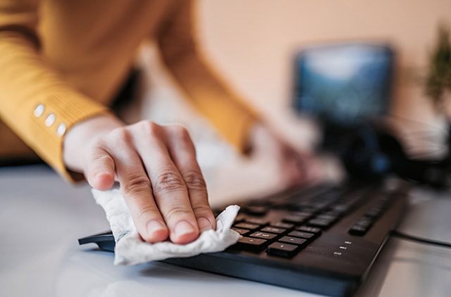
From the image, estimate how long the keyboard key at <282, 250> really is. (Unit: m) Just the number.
0.021
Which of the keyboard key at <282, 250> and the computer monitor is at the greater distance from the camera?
computer monitor
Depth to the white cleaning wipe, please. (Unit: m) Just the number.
0.388
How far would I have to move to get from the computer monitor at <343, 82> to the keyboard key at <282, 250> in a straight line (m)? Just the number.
1.603
